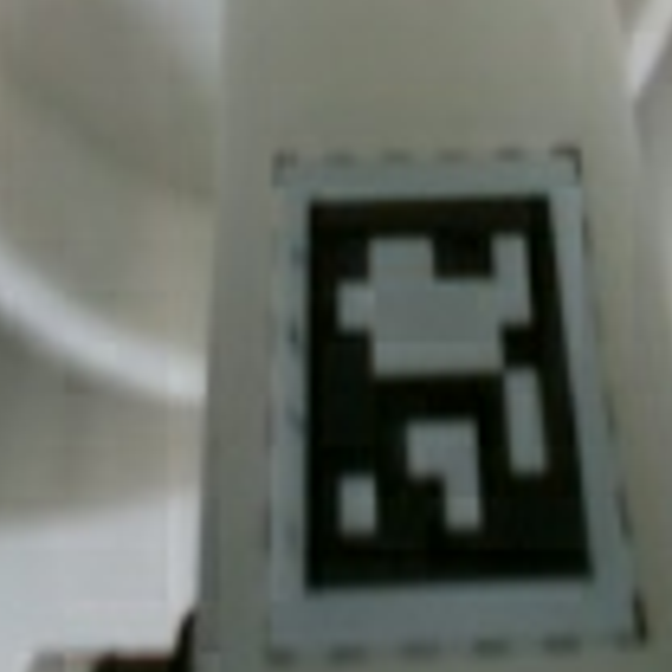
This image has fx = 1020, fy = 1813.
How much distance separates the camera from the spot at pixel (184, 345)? about 4.9 in
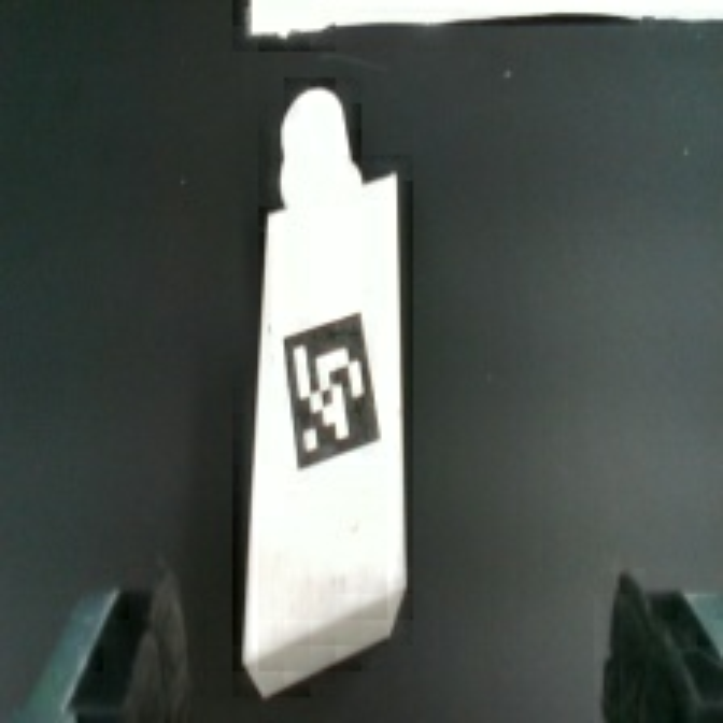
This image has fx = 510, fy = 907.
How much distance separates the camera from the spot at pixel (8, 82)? about 7.1 in
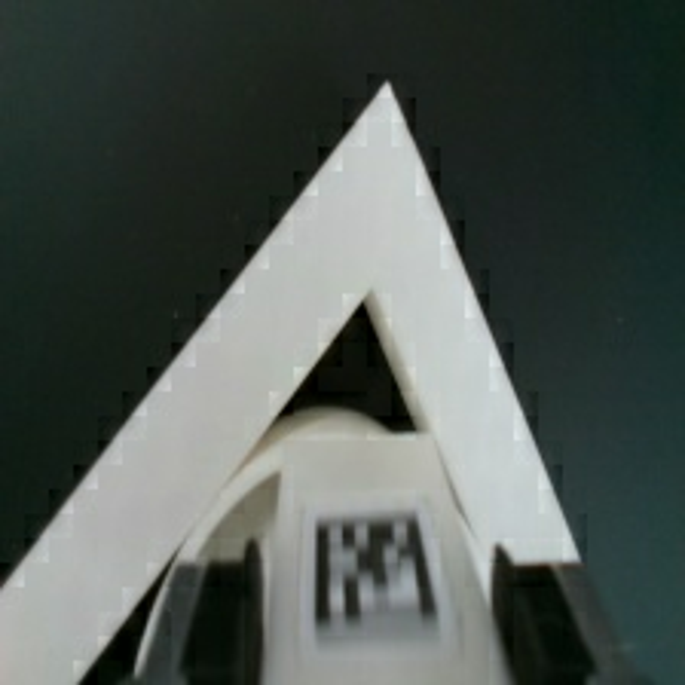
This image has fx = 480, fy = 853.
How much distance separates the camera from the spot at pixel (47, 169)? about 5.2 in
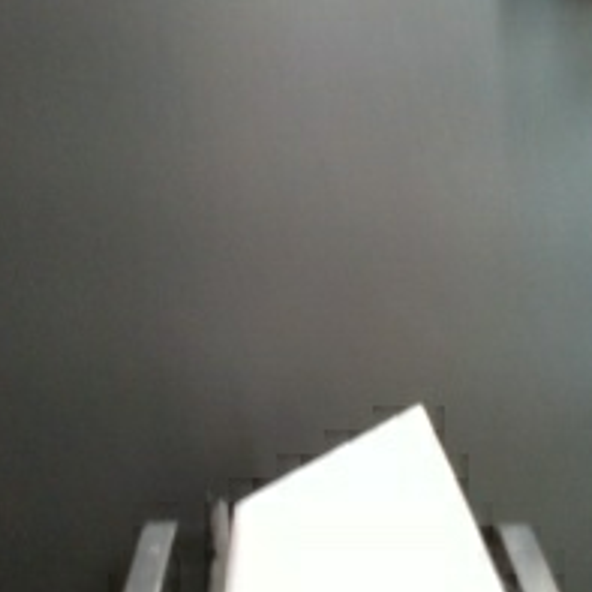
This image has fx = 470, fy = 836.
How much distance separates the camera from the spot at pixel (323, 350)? about 4.1 in
